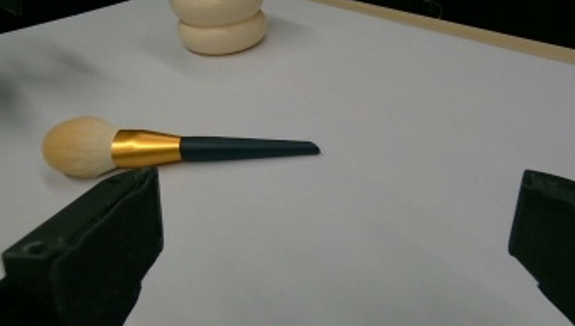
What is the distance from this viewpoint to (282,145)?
269 mm

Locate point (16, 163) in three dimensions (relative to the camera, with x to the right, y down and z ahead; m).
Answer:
(-0.210, 0.000, 0.292)

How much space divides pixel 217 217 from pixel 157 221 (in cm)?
15.0

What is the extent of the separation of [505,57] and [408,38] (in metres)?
0.103

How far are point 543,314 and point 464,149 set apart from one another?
0.123 m

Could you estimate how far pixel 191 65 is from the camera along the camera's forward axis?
0.400 metres

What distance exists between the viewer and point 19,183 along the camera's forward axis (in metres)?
0.273

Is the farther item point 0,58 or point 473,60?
point 0,58

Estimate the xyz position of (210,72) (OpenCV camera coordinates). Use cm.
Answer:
(-7.9, -9.4, 38.3)

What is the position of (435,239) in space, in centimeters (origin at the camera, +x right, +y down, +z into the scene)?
(8.3, 4.3, 20.5)

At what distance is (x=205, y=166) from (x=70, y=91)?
204mm

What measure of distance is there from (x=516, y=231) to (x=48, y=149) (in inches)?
10.83

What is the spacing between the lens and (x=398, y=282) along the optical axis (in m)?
0.188

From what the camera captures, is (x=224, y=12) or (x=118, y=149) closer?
(x=118, y=149)

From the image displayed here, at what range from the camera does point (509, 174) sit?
0.783 feet

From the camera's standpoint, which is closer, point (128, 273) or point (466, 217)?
point (128, 273)

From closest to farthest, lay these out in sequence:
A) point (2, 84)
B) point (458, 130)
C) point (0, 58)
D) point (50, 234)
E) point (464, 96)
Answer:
point (50, 234)
point (458, 130)
point (464, 96)
point (2, 84)
point (0, 58)

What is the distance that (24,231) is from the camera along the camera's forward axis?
0.776 feet

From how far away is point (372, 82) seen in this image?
0.346 metres

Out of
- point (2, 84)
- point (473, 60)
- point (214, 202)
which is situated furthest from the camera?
point (2, 84)

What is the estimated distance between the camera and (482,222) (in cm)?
21.2

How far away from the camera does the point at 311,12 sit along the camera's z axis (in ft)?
1.643

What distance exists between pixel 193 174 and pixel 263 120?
7.8 cm
